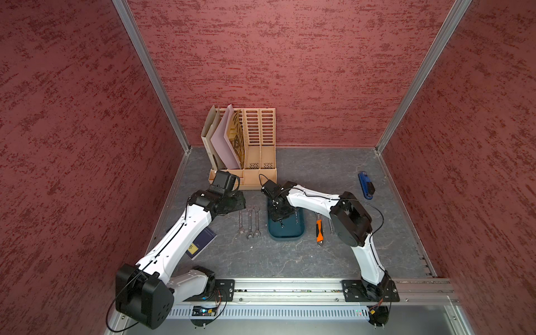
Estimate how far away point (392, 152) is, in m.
1.15
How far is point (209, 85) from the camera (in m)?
0.96
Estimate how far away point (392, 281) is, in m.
0.77
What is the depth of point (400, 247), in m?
0.86
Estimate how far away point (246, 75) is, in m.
0.92
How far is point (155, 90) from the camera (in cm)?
94.8
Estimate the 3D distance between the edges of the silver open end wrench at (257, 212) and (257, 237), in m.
0.11
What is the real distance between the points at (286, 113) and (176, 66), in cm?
55.3
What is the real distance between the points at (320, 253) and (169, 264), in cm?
61.1
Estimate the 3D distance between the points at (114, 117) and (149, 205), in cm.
40.1
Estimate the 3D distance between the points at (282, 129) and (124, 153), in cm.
75.0
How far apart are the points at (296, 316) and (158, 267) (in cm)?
54.2
